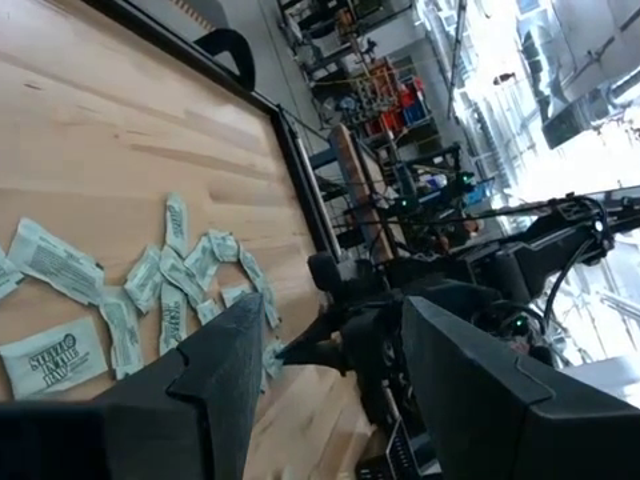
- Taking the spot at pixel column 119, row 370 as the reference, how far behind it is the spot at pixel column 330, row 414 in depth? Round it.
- 31 cm
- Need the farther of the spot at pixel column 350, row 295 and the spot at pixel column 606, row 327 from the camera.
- The spot at pixel column 606, row 327
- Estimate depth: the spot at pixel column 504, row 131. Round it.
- 450 cm
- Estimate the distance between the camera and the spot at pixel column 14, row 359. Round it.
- 21 cm
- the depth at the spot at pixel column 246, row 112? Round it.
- 69 cm
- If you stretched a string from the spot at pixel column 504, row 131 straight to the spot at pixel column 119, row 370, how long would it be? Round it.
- 484 cm
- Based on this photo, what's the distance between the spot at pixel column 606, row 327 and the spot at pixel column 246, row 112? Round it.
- 462 cm
